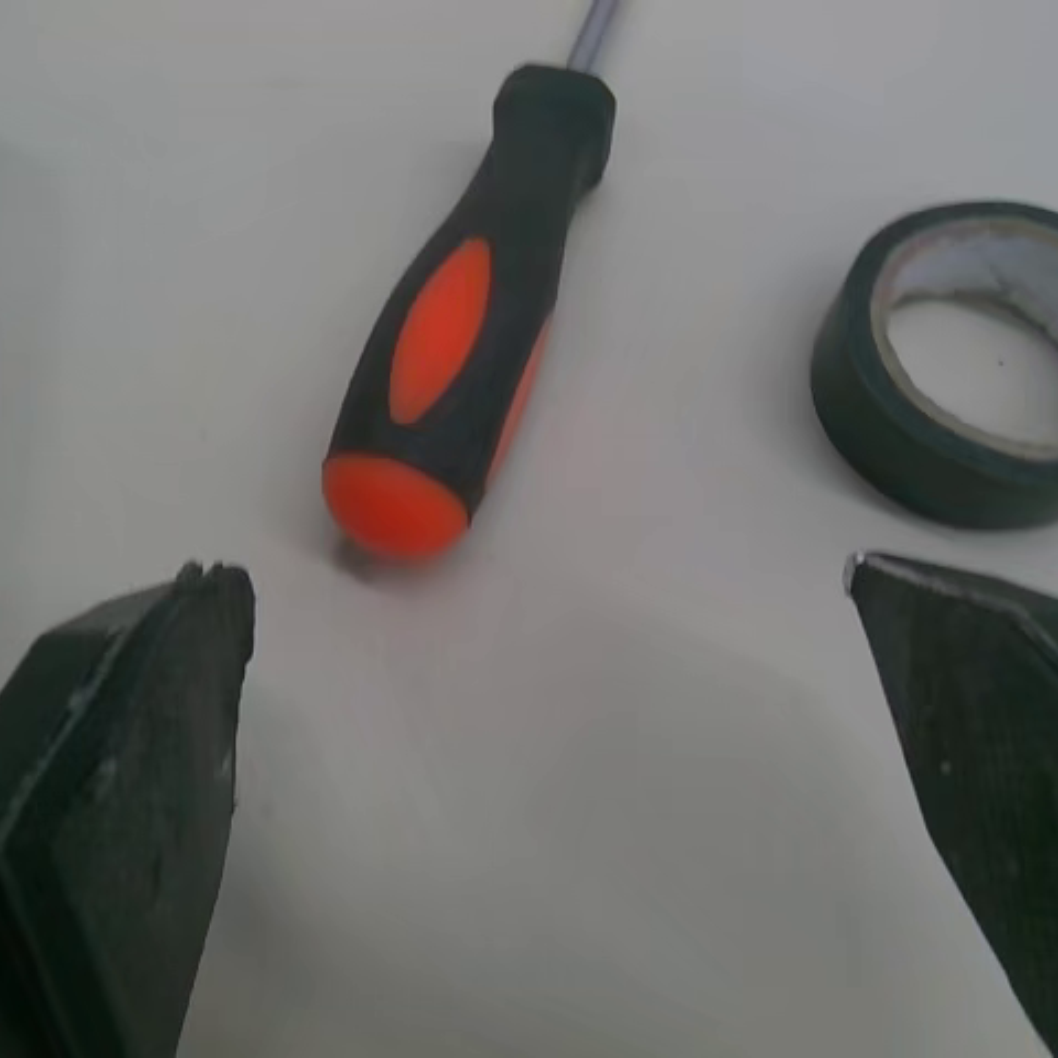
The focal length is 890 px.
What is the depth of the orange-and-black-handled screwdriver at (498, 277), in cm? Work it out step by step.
Real size ≈ 2.2 cm
Endpoints: (425, 248), (554, 300)
Size in pixels = √((554 − 425)² + (300 − 248)²) = 139 px
Depth = focal length × real size ÷ size in pixels = 890 × 2.2 ÷ 139 = 14.1 cm
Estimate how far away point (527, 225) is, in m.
0.143
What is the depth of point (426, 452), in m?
0.124
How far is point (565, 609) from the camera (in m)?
0.130
